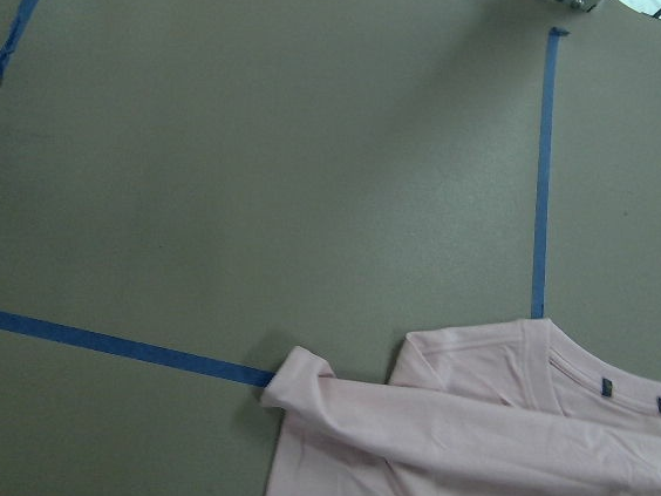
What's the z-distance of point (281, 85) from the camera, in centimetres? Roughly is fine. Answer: Roughly 40 centimetres.
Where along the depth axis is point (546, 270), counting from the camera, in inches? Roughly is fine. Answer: I'd estimate 16 inches.
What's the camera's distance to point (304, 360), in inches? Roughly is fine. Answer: Point (304, 360) sits about 13 inches away.
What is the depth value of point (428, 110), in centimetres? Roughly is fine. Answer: Maybe 42 centimetres.
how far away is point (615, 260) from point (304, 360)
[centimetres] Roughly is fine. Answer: Roughly 26 centimetres in a straight line.
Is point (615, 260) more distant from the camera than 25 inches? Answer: no
